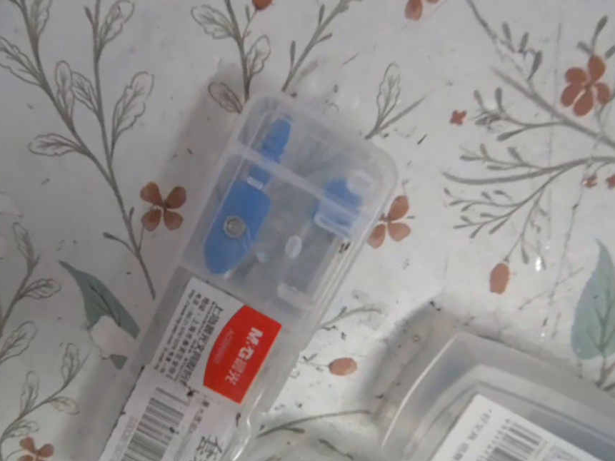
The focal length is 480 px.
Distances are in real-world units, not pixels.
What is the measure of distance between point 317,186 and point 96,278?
69mm

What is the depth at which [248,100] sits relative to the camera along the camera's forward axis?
0.130 m

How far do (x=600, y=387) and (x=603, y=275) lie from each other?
0.032m

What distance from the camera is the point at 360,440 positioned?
0.490ft

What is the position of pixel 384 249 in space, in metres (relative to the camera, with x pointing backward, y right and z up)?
(-0.140, 0.020, -0.006)

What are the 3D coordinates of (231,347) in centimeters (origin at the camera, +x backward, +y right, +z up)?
(-12.5, -2.1, -2.9)

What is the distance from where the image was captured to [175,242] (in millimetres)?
134

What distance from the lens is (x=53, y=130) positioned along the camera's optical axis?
4.96 inches

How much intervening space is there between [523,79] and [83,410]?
15.3 cm

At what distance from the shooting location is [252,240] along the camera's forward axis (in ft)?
0.438

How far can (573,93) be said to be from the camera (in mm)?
138

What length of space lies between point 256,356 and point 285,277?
0.077 ft

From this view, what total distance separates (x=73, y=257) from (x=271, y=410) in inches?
2.90

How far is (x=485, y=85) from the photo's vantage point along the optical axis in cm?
13.6

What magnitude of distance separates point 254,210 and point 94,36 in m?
0.060

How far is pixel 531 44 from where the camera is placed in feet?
0.443

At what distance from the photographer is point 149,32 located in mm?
125

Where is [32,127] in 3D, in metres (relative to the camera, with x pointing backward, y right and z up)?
(-0.125, -0.076, 0.027)
